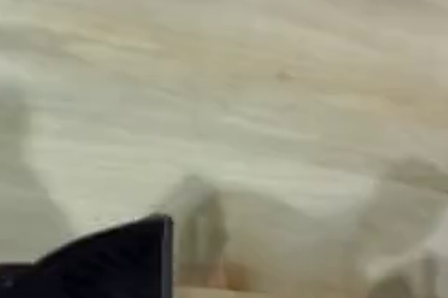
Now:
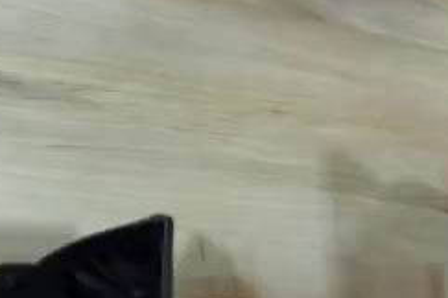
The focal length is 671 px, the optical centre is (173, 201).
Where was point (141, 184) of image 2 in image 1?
[128, 155]
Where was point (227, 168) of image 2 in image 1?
[224, 139]
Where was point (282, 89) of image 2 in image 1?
[290, 50]
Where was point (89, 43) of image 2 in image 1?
out of view
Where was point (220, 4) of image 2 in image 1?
out of view
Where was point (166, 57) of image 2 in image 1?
[164, 6]
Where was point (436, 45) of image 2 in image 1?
out of view
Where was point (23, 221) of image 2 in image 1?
out of view
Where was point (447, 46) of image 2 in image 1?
out of view
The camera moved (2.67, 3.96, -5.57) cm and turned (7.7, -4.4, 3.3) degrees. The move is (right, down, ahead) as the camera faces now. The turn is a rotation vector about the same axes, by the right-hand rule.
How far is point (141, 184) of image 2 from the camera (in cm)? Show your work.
Same point in image 1: (128, 155)
Lens distortion: small
With the camera's turn undone = (128, 155) rotated by (-7.7, 4.4, -3.3) degrees = (180, 246)
Parallax in y = 246 − 184 = 62 px
Pixels from centre = 246 − 201 = 45 px
Depth = (focal length × move down − pixels from centre × move ahead) / parallax = (671 × 3.96 − 45 × (-5.57)) / 62 = (2657.16 − (-250.65)) / 62 = 2907.81 / 62 = 46.9 cm
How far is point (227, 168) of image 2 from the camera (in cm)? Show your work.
Same point in image 1: (224, 139)
Lens distortion: small
With the camera's turn undone = (224, 139) rotated by (-7.7, 4.4, -3.3) degrees = (275, 225)
Parallax in y = 225 − 168 = 57 px
Pixels from centre = 225 − 201 = 24 px
Depth = (focal length × move down − pixels from centre × move ahead) / parallax = (671 × 3.96 − 24 × (-5.57)) / 57 = (2657.16 − (-133.68)) / 57 = 2790.84 / 57 = 49.0 cm
